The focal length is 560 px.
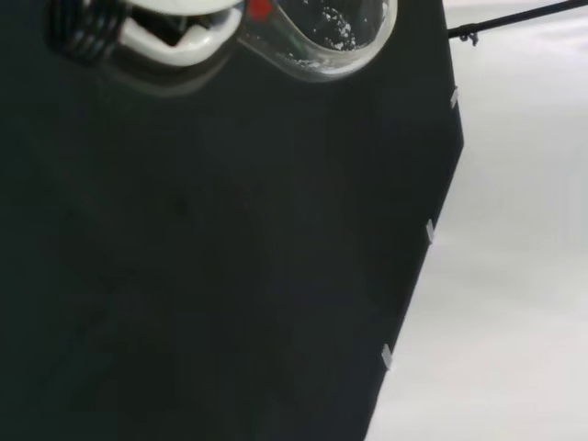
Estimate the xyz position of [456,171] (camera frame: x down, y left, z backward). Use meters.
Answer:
(-0.097, -0.308, -1.087)

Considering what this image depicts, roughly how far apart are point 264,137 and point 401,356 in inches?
18.28

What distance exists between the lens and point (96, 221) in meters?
0.358

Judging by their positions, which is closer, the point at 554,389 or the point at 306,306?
the point at 306,306

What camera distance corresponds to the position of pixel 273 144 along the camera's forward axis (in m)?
0.531

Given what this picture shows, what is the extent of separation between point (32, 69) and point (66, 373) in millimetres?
181

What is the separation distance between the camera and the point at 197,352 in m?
0.453

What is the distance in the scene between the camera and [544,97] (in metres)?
1.132

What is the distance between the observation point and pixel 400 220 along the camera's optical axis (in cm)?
84.3

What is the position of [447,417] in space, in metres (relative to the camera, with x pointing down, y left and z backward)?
(0.260, -0.200, -0.748)

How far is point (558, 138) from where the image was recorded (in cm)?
104.3

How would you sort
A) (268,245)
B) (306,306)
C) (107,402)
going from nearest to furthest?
(107,402) → (268,245) → (306,306)

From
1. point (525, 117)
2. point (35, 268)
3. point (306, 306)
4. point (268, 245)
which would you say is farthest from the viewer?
point (525, 117)

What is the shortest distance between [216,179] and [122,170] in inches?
3.91

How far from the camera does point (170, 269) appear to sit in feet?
1.376

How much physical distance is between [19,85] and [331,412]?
0.509 meters

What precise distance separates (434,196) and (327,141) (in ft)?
1.379

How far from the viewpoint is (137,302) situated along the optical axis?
15.47 inches

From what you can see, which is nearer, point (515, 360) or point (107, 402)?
point (107, 402)

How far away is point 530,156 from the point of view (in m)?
1.036

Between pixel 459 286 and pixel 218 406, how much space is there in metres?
0.527

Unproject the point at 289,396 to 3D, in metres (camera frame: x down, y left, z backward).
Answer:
(0.182, 0.007, -0.585)

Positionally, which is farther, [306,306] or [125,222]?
[306,306]
